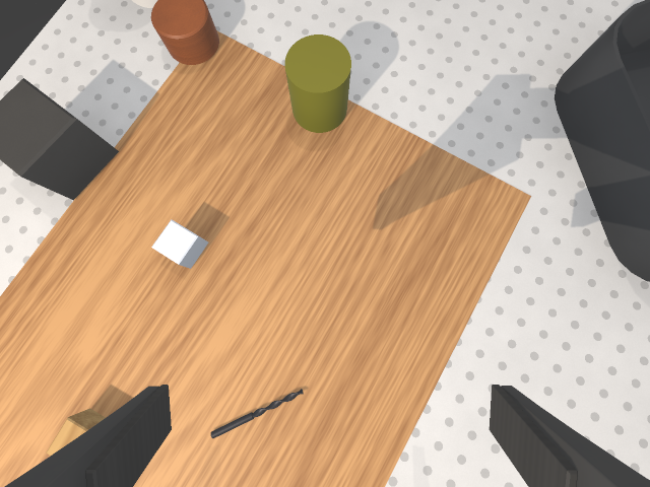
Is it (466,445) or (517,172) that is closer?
(466,445)

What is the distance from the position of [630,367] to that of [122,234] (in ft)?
1.118

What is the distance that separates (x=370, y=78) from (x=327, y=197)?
9.8 cm

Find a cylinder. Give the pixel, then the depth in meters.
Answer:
[318,81], 0.209 meters

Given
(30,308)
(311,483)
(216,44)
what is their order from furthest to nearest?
(216,44)
(30,308)
(311,483)

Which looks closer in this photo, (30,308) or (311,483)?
(311,483)

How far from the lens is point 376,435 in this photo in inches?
8.40

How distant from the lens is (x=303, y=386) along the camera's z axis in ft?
0.719

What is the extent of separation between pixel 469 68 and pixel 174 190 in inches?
9.22

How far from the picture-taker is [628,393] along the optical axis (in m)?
0.218

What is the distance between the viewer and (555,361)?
0.222 m

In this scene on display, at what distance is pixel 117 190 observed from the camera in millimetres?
245

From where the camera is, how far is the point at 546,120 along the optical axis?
25.4 centimetres

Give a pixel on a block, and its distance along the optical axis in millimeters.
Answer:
[180, 245], 216 millimeters

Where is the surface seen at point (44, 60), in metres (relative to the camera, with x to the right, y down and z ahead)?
(-0.214, -0.139, 0.267)

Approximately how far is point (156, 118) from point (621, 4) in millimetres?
366

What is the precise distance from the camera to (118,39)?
270 millimetres

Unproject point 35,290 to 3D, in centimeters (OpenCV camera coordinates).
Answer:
(-19.2, 3.1, 23.2)

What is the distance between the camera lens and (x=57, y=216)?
0.796 ft
